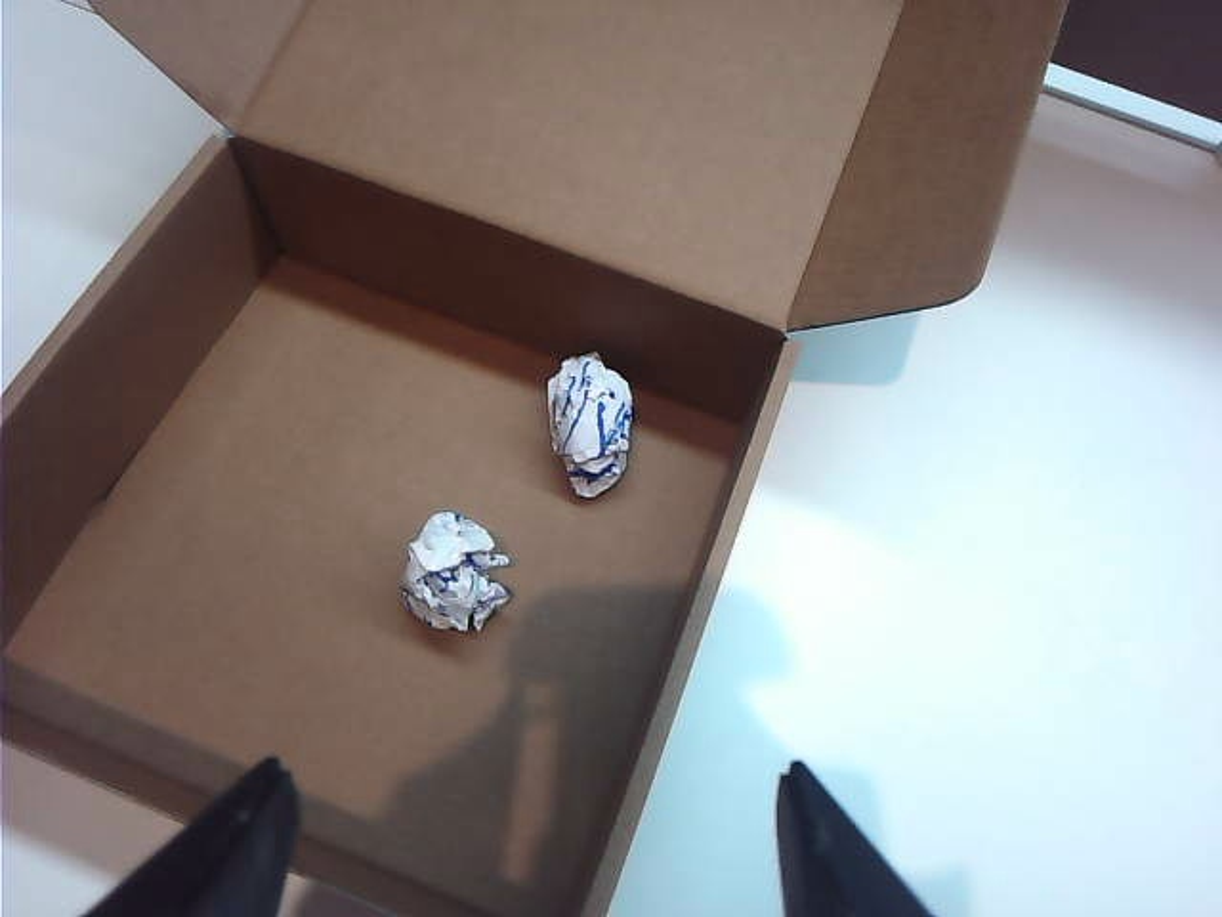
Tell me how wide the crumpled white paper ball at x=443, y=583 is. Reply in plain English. Roughly 3.6 centimetres.
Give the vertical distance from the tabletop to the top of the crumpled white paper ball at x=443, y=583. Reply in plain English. Its top is 3.3 centimetres up.
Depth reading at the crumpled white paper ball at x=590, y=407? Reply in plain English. The depth is 28.8 centimetres.
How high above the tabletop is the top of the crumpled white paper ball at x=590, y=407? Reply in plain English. Its top is 3.3 centimetres up.
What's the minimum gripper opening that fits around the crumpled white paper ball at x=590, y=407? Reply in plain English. My estimate is 2.7 centimetres.
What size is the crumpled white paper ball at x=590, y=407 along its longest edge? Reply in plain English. Roughly 4.9 centimetres at its longest.
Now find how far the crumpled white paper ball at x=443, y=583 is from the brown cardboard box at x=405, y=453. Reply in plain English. The distance is about 6.4 centimetres.
